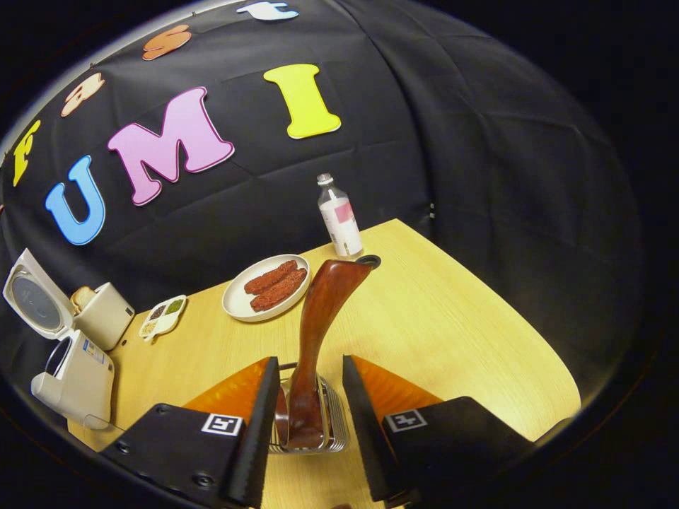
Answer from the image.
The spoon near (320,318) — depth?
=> 12.9 cm.
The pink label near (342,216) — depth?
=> 39.7 cm.
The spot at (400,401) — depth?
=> 8.2 cm.
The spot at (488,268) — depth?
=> 61.4 cm.
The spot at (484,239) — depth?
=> 59.7 cm.
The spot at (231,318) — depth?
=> 38.1 cm.
